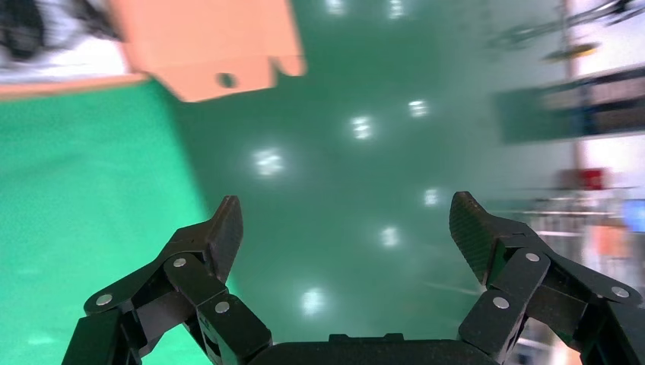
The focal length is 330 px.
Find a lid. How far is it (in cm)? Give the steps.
Pixel: (206, 46)
Endpoints: (124, 50), (300, 50)
Size in the image = 300 − 124 = 176 px
Physical size ≈ 24.6 cm
Distance = focal length × physical size ÷ size in the image = 330 × 24.6 ÷ 176 = 46.1 cm
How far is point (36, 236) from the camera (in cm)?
31.9
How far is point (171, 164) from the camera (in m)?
0.397
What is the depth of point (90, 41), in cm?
36.0
